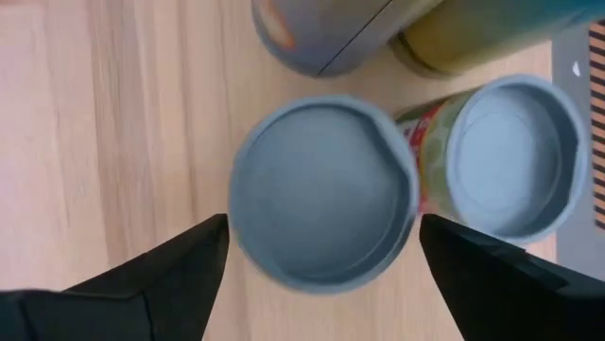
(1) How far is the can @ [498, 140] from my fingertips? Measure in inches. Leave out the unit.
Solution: 2.9
